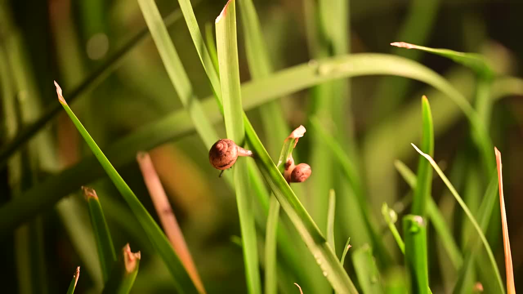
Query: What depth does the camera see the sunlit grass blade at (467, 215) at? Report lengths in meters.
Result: Roughly 0.135 m.
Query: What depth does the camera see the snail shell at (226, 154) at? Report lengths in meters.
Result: Roughly 0.116 m.
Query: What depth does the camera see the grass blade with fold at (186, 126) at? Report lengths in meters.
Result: Roughly 0.154 m.
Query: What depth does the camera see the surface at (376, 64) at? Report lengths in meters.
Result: Roughly 0.161 m.
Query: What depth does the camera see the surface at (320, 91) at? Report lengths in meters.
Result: Roughly 0.198 m.
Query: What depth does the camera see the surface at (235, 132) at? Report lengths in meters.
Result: Roughly 0.125 m.
